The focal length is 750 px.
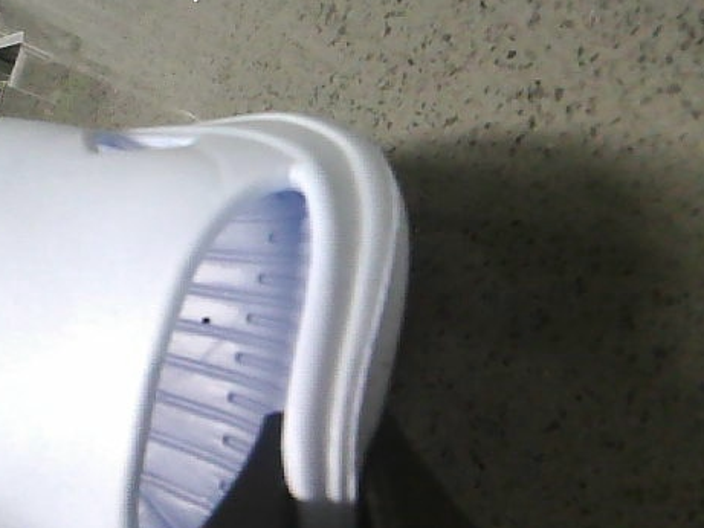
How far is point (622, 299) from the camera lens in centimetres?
16.6

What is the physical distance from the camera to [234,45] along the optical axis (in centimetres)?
36.0

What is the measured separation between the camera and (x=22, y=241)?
5.35 inches

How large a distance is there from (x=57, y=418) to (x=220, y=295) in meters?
0.040

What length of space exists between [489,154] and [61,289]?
0.125 m

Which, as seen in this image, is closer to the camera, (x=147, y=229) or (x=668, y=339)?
(x=147, y=229)

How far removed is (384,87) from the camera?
25.7 centimetres

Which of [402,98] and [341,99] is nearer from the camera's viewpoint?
[402,98]

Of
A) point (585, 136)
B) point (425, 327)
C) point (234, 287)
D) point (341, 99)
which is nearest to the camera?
point (234, 287)

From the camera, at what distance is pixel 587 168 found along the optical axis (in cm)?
18.3

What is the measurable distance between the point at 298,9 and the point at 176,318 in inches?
9.13

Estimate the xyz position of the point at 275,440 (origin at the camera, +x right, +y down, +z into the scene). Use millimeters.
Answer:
(-11, 24, 103)

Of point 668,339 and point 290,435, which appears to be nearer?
point 290,435

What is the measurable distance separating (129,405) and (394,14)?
190 mm

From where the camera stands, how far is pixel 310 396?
0.095m

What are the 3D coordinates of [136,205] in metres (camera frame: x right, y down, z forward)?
(-0.038, -0.010, 0.130)

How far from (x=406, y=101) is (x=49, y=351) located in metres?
0.152

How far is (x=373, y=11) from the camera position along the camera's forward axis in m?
0.275

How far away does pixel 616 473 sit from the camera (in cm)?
15.6

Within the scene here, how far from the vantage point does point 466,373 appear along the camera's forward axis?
0.193 m

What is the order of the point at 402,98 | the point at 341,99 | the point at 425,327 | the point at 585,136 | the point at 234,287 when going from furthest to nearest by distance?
1. the point at 341,99
2. the point at 402,98
3. the point at 425,327
4. the point at 585,136
5. the point at 234,287

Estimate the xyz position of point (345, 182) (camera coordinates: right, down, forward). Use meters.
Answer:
(-0.001, -0.013, 0.116)

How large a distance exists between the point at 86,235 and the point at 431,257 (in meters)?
0.109
